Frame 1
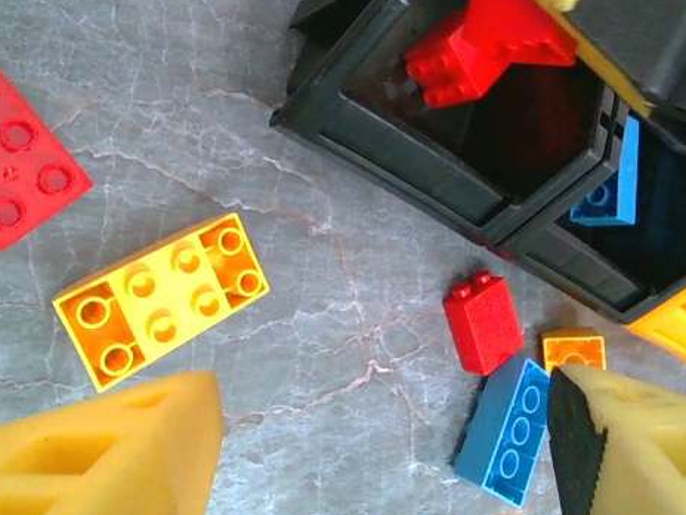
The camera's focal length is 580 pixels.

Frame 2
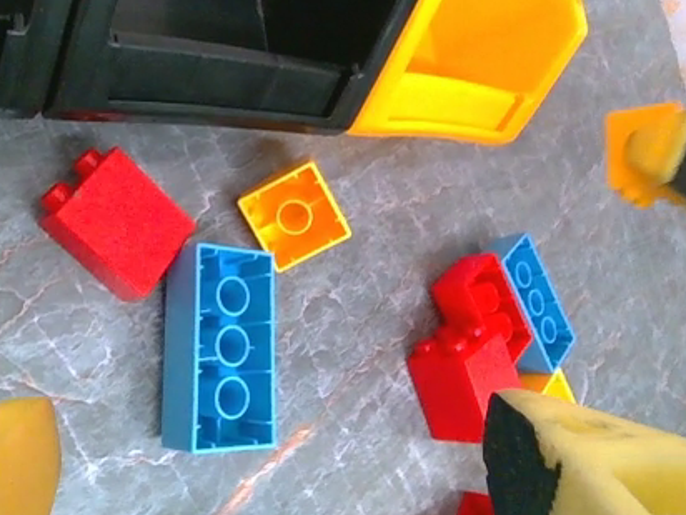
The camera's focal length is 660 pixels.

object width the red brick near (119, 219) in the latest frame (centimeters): 3.9
